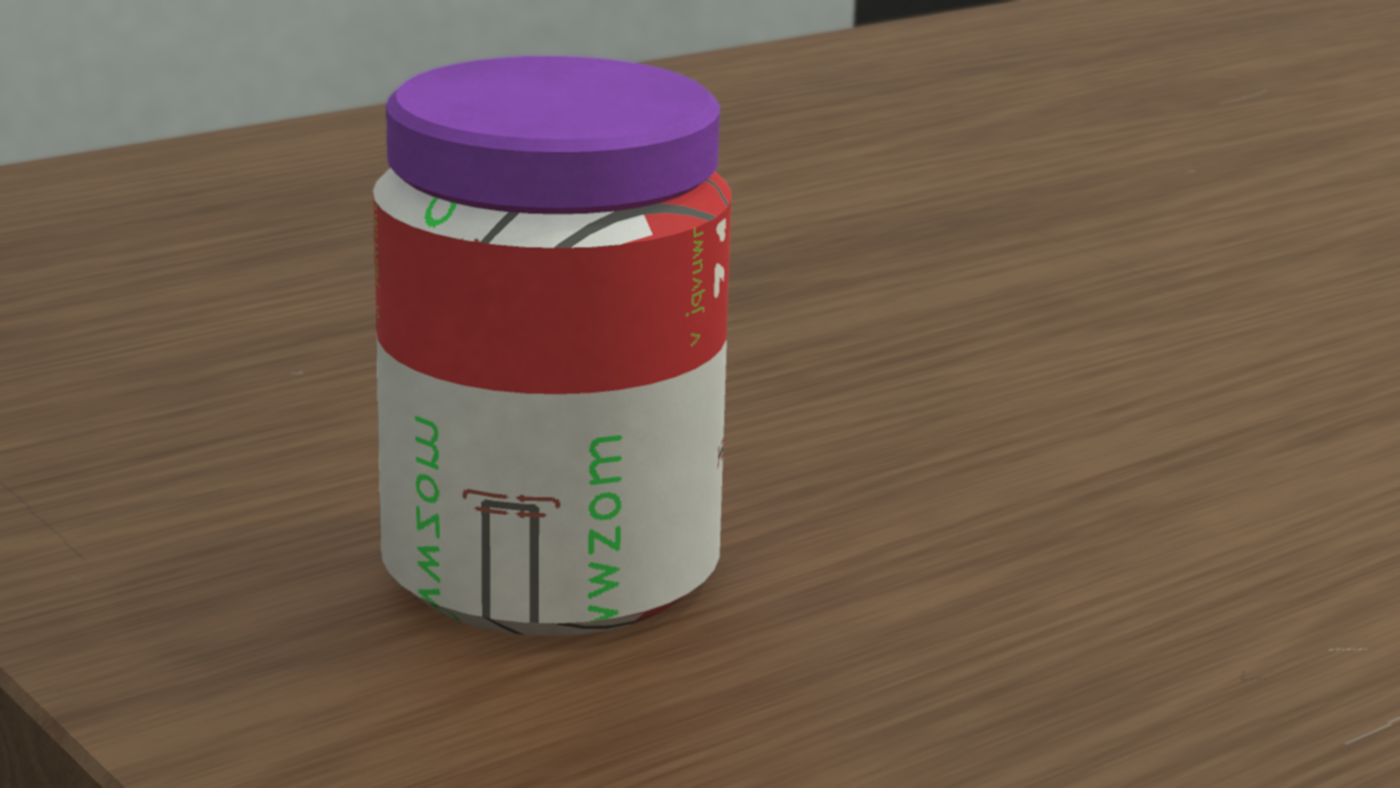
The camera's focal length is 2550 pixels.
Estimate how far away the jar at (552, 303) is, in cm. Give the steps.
Physical span ≈ 12.1 cm
Edges: (552, 56), (552, 635)
Span in the image = 635 - 56 = 579 px
Depth = focal length × physical span / span in the image = 2550 × 12.1 / 579 = 53.3 cm
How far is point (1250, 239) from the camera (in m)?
0.78
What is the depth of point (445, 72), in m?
0.52
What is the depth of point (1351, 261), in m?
0.76
